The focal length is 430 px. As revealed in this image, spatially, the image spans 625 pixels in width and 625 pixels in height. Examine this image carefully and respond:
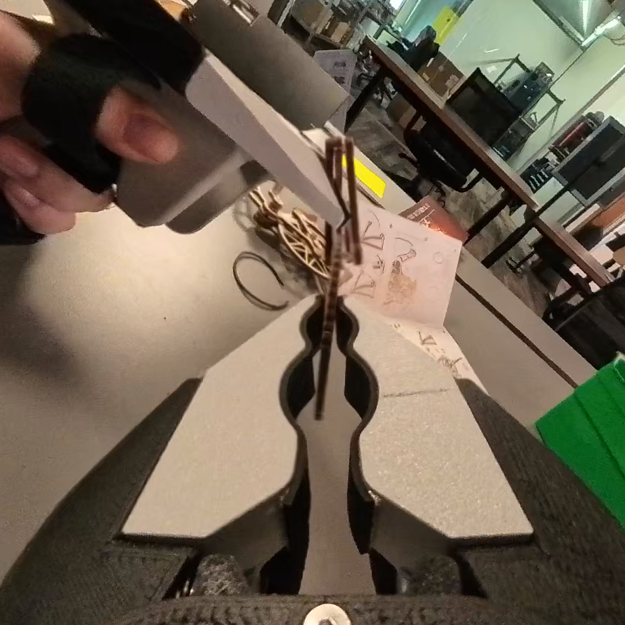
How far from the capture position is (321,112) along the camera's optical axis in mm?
657

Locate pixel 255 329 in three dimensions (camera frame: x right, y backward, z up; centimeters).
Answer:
(-3.3, -26.1, -1.2)

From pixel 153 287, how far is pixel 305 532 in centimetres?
14.8

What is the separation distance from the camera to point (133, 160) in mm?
153

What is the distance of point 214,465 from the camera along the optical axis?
0.246ft

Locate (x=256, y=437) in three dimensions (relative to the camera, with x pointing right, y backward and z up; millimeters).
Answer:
(-10, -80, -24)

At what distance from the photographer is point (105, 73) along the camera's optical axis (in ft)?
0.448

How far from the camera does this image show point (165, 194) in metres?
0.154

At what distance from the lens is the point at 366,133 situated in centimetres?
430.5

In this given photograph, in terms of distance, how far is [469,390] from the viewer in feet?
0.296

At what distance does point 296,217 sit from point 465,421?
30.6 centimetres

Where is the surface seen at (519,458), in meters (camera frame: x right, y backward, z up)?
(0.038, -0.073, -0.027)

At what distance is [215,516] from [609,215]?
17.778 feet

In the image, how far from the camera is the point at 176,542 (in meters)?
0.063

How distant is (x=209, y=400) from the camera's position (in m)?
0.090
